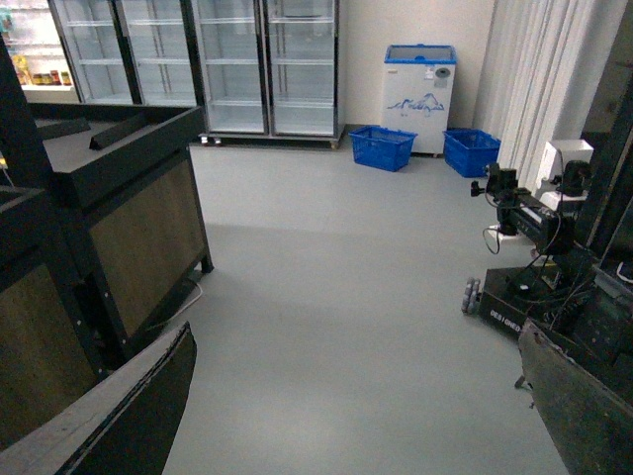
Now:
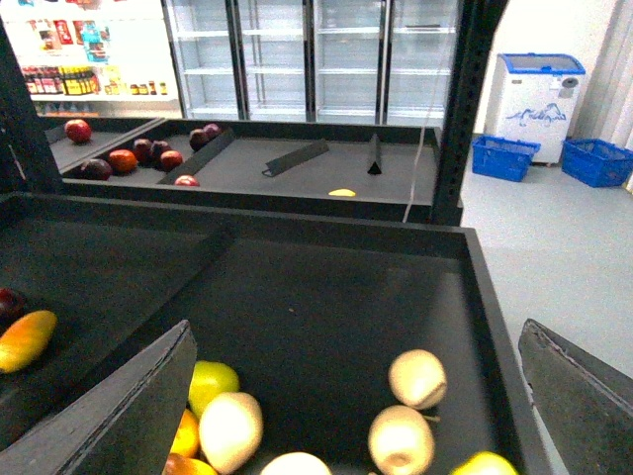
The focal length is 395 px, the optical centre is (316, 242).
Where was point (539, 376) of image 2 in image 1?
on the gripper
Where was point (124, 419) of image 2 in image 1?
on the gripper
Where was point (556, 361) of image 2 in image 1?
on the gripper
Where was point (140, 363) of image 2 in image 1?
on the gripper
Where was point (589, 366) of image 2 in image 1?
on the gripper
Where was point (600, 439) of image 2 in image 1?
on the gripper
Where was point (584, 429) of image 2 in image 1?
on the gripper
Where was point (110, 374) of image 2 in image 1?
on the gripper
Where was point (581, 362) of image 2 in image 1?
on the gripper
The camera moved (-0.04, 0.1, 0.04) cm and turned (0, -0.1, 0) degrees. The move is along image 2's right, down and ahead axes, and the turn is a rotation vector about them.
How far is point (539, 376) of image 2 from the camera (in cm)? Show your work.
Match in image 1: it moves with the camera, so can't triangulate
Depth by eye ≈ 9.2 cm
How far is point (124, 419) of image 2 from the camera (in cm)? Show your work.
Match in image 1: it moves with the camera, so can't triangulate
Depth by eye ≈ 7.2 cm
